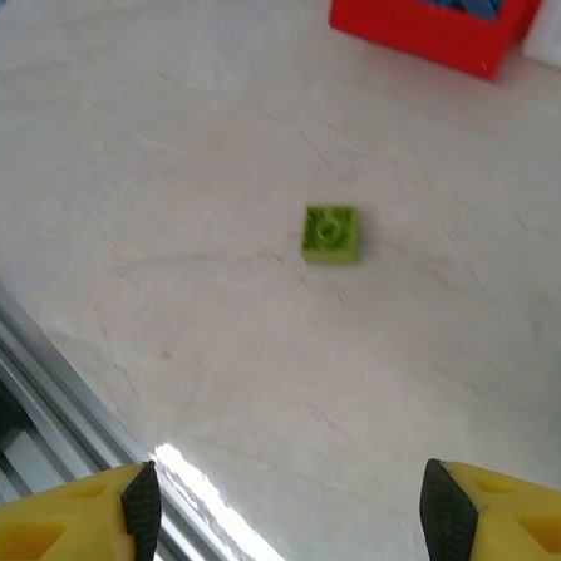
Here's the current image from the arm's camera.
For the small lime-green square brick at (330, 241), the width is 33 millimetres.
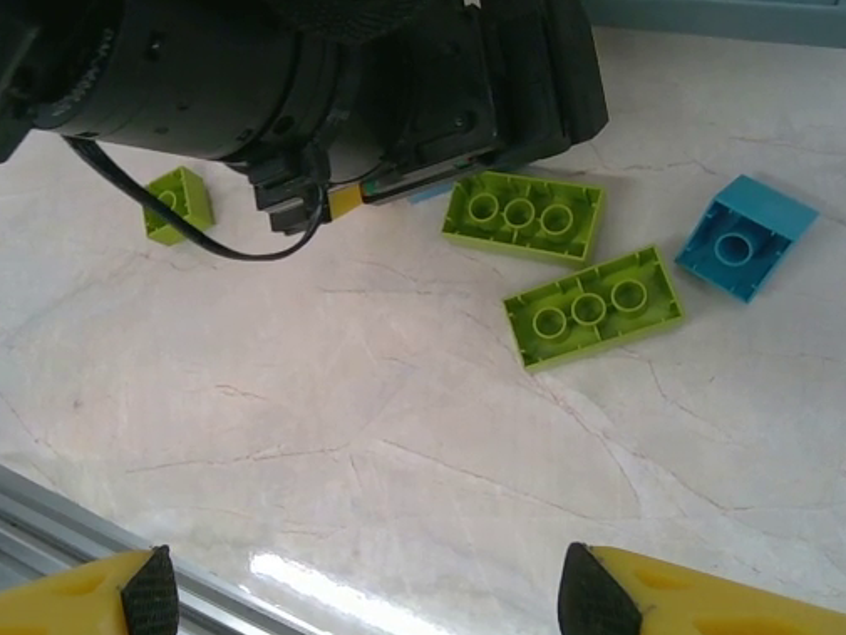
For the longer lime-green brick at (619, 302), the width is 32 millimetres.
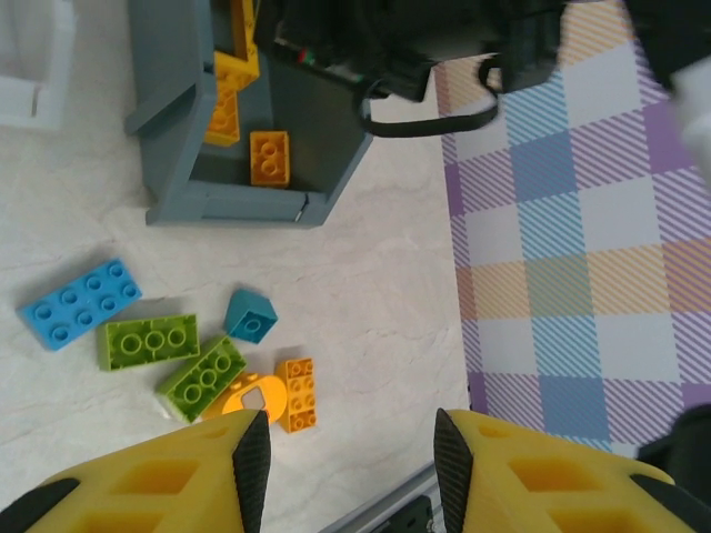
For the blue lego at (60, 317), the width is 32 millimetres.
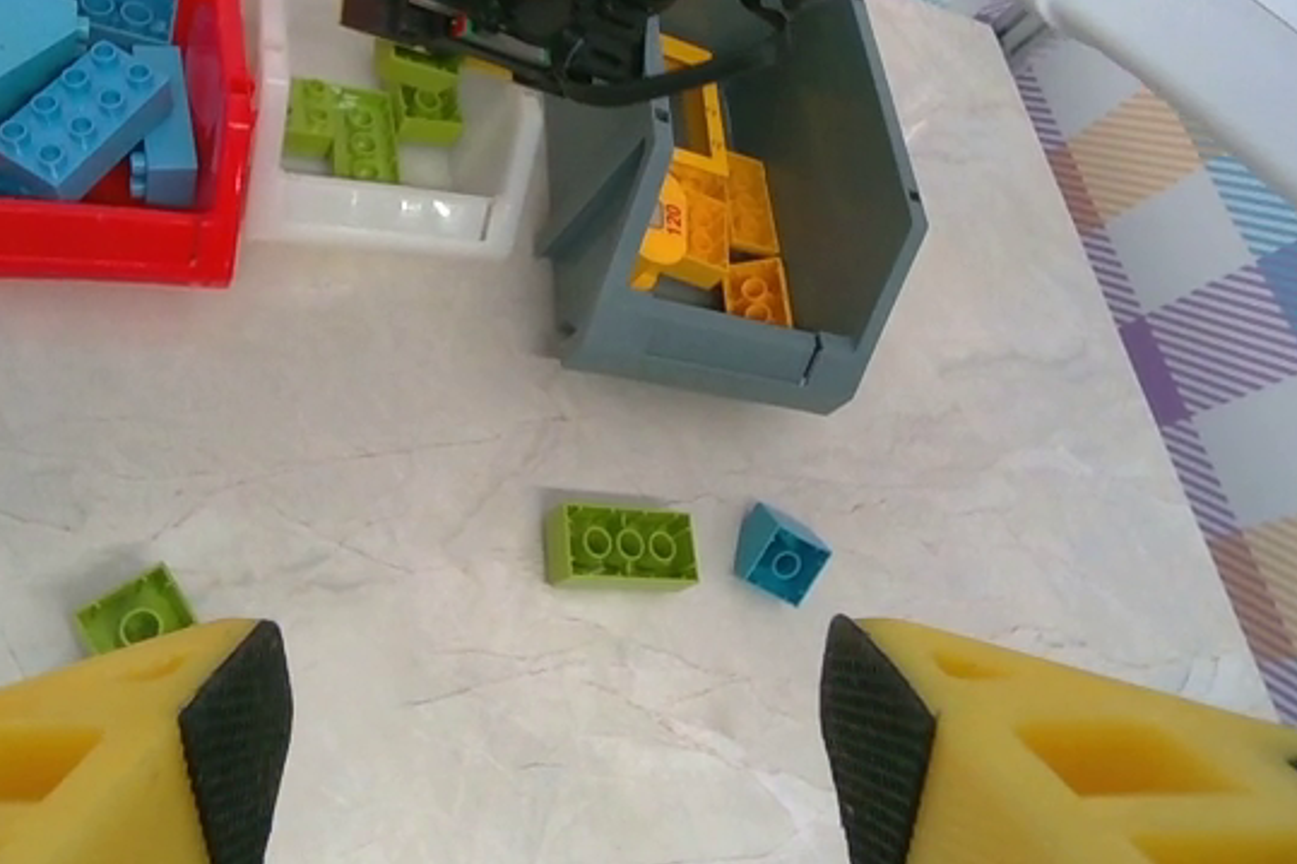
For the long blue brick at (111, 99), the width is 36 millimetres.
